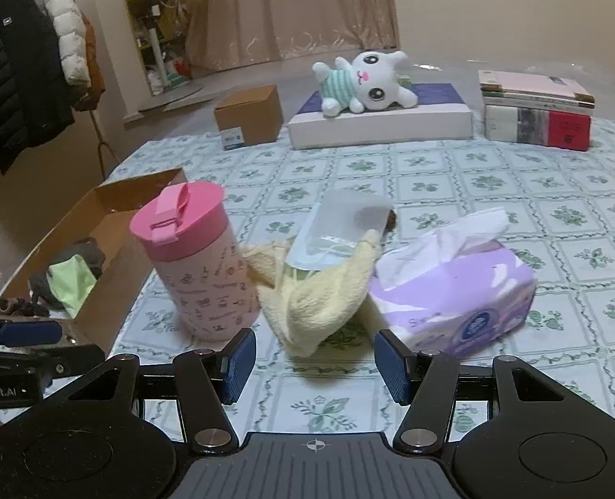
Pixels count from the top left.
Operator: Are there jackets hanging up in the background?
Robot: Yes, on the left.
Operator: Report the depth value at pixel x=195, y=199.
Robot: 11.6 inches
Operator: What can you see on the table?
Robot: There is a pink-lidded container, a pale yellow cloth, a light-blue pack, a purple tissue pack, an open box with cloth items, a small brown box, a stuffed toy on a white and purple box, and a stack of flat items and boxes.
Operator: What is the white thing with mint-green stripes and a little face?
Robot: A plush toy.
